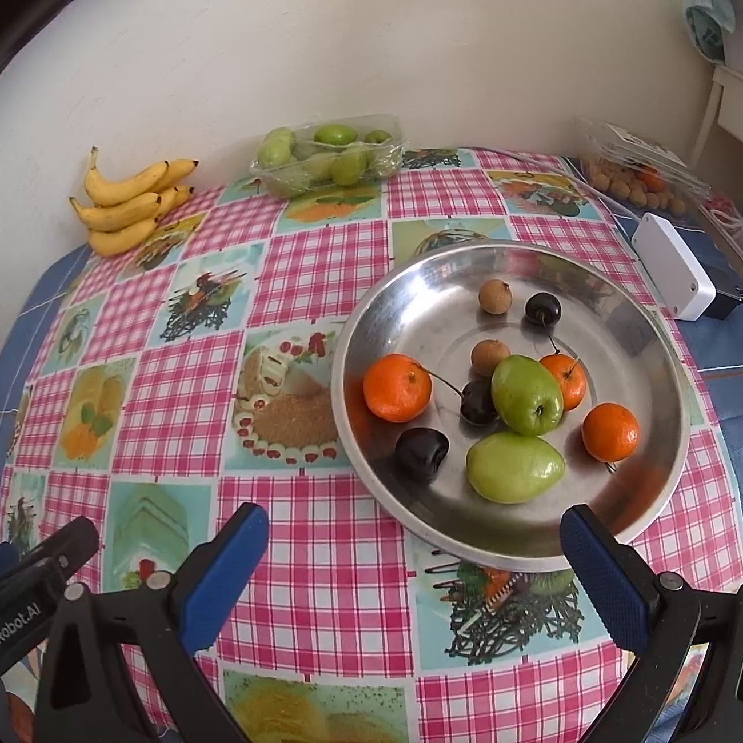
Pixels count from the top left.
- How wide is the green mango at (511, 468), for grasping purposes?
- Maybe 1.5 inches.
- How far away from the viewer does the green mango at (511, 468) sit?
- Approximately 6.7 inches.
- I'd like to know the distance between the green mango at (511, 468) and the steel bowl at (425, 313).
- They're about 5.4 inches apart.
